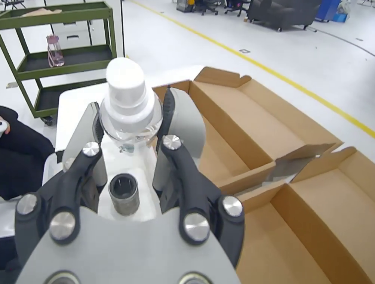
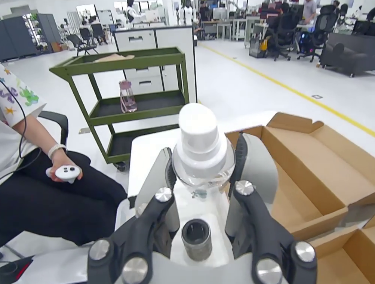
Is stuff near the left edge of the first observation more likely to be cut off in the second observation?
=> no
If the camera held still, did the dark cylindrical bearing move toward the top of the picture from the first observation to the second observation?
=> no
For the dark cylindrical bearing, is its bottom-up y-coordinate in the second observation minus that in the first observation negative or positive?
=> negative
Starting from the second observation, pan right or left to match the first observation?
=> right
